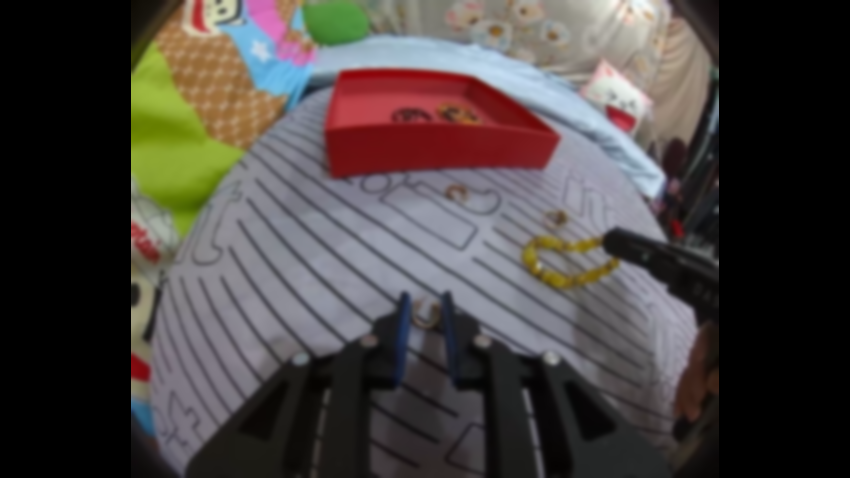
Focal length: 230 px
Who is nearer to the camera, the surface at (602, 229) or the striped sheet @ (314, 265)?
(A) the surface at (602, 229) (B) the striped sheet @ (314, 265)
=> (B)
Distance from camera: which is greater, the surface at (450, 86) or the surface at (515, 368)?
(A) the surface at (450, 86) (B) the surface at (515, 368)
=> (A)
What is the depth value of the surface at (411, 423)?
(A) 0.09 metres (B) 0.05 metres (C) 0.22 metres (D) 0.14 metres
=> (A)
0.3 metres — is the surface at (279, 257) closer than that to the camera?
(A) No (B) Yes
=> (B)
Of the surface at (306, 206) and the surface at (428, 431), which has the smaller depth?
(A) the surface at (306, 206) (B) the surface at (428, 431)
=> (B)
